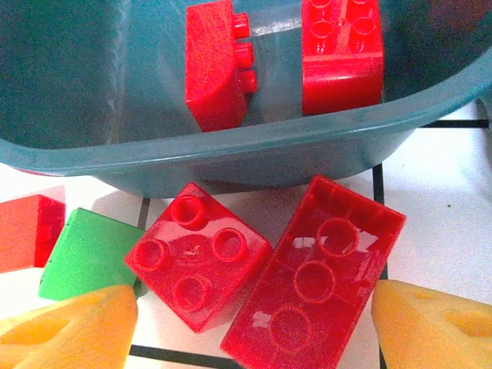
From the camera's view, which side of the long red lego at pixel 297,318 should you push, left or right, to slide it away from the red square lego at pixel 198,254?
left
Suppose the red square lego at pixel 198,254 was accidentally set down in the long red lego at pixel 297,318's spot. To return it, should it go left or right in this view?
left
